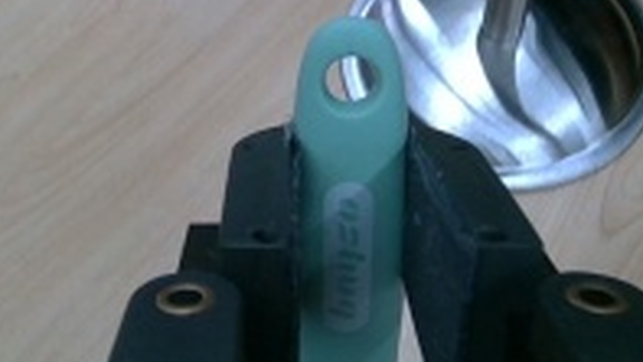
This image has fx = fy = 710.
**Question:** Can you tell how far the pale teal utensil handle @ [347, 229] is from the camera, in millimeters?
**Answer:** 106 mm

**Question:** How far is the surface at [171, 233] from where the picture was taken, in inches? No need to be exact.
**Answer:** 13 in

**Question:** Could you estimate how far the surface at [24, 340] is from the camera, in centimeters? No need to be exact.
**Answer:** 30 cm

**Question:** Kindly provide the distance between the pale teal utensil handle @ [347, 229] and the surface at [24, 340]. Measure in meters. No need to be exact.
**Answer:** 0.24 m

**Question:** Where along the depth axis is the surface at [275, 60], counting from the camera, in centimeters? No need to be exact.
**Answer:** 35 cm

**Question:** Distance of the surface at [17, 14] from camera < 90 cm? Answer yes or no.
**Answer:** yes

